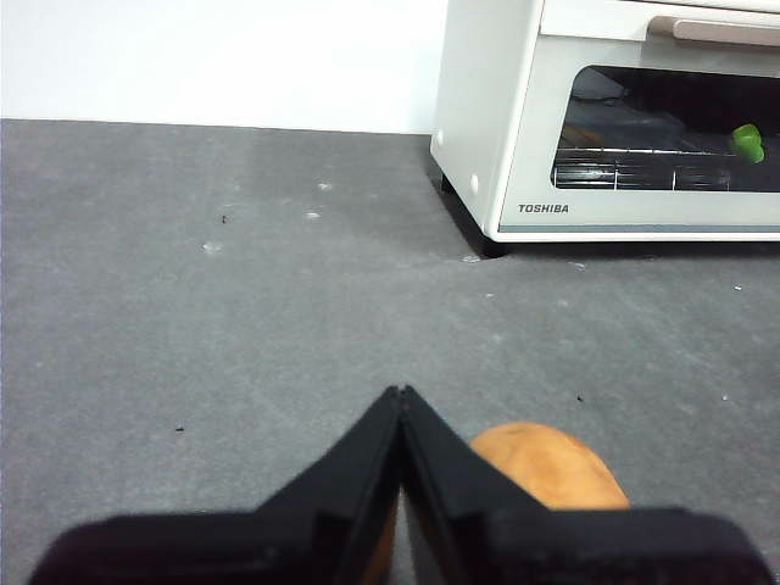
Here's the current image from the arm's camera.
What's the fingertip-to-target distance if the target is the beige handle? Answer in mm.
approx 344 millimetres
